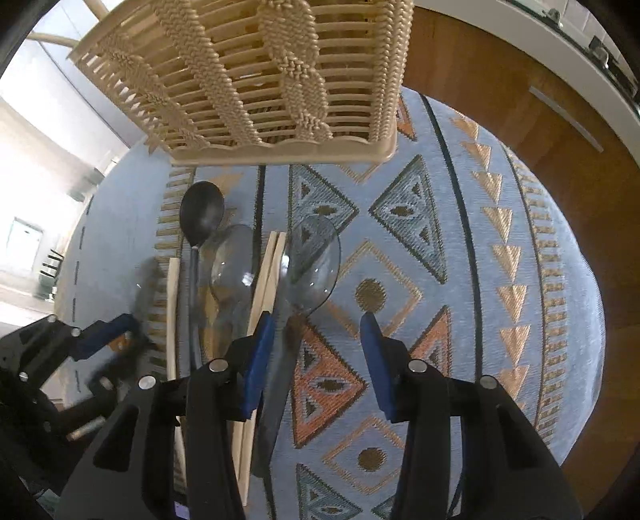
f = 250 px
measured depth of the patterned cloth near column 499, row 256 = 0.125 m
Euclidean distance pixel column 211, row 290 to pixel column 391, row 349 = 0.109 m
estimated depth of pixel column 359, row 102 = 0.105 m
